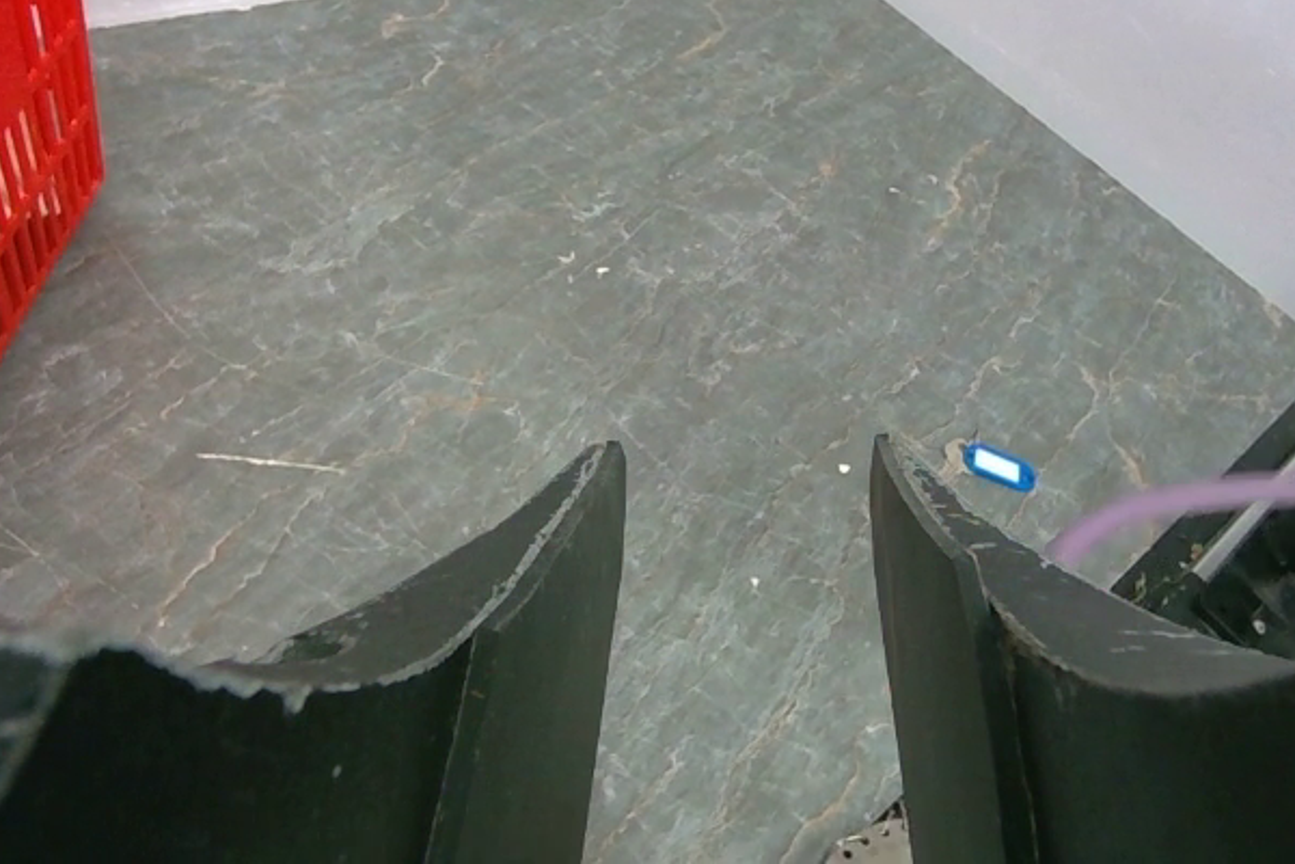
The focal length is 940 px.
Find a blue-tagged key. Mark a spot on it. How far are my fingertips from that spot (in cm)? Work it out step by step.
Where the fingertips would meet: pixel (748, 465), depth ≈ 14.9 cm
Blue-tagged key: pixel (998, 463), depth ≈ 58.8 cm
Forward = object depth − fingertip depth = 58.8 − 14.9 = 43.9 cm
Right of the fingertips ≈ 15.2 cm
Down from the fingertips ≈ 5.4 cm
Total distance = √(forward² + right² + down²) = √(43.9² + 15.2² + 5.4²) = 46.8 cm
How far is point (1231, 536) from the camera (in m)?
0.60
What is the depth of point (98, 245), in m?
0.52
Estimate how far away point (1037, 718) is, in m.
0.06
